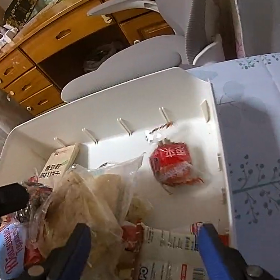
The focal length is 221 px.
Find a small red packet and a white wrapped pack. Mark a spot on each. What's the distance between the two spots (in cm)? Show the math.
Small red packet: at (172, 163), depth ≈ 23.6 cm
White wrapped pack: at (172, 278), depth ≈ 15.5 cm
Gap across the image ≈ 9.1 cm
Depth gap = 23.6 - 15.5 = 8.1 cm
Straight-line distance = √(gap across the image² + depth gap²) = √(9.1² + 8.1²) = 12.2 cm
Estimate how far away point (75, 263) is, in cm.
9.0
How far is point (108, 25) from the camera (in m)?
0.80
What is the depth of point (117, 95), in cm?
25.4
